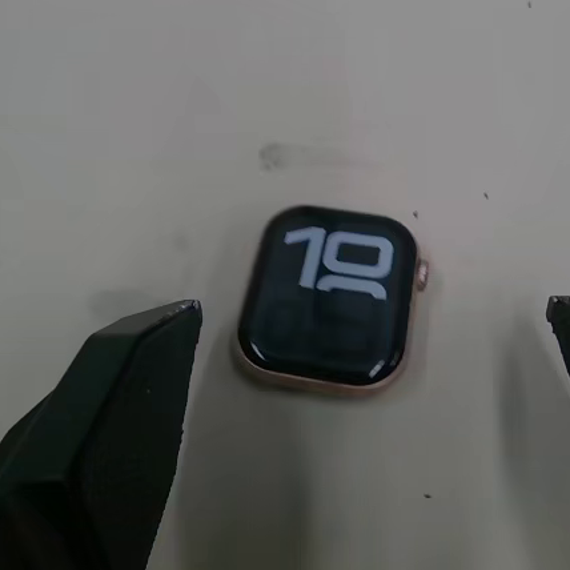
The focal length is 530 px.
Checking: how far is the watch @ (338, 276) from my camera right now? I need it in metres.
about 0.11 metres

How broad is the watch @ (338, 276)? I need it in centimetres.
about 4 centimetres

